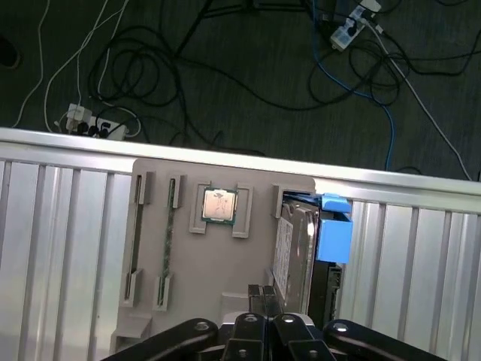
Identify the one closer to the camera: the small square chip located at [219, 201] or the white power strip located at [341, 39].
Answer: The small square chip.
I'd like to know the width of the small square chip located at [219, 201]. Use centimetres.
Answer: ~3 centimetres.
